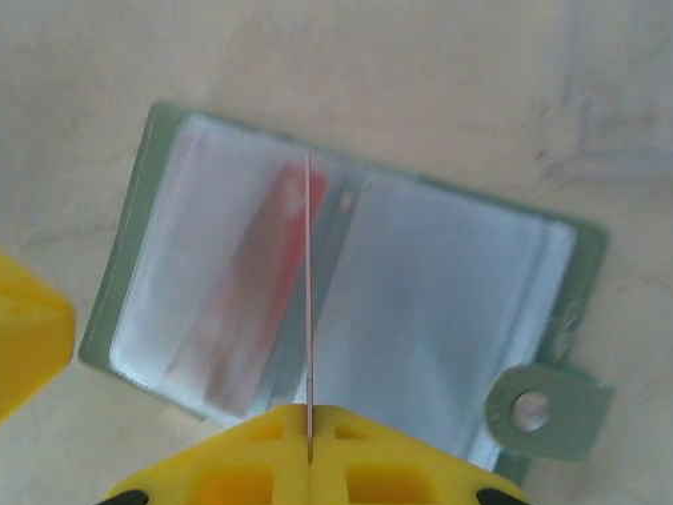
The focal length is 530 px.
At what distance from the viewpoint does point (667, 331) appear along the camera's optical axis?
0.155 m

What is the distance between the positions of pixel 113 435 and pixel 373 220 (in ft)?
0.430

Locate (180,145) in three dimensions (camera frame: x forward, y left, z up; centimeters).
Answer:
(19.2, 5.9, 4.0)

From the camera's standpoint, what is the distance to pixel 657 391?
0.156 metres

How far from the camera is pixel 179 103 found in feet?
0.644

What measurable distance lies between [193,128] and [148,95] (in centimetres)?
2.8

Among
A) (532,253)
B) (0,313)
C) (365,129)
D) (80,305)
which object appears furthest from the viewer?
(80,305)

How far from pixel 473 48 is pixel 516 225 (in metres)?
0.060

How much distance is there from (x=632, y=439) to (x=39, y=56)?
0.853 feet

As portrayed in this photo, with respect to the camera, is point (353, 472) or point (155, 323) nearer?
point (353, 472)

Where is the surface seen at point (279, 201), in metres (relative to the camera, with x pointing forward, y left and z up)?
(0.176, 0.019, 0.017)

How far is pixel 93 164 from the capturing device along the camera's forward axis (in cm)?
20.5

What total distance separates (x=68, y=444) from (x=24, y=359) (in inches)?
4.04

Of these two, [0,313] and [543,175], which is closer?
[0,313]

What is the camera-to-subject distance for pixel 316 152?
0.597ft

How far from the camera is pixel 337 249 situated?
0.170 metres

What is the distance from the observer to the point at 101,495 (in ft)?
0.655

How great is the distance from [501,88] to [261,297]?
103mm

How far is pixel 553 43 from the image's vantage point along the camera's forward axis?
0.538 feet

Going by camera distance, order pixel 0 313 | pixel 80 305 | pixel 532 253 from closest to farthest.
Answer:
1. pixel 0 313
2. pixel 532 253
3. pixel 80 305

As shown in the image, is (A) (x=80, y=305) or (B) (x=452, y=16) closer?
(B) (x=452, y=16)

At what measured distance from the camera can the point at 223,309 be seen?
0.178m

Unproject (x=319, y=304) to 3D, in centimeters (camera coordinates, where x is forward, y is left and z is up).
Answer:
(17.0, 0.6, -1.7)
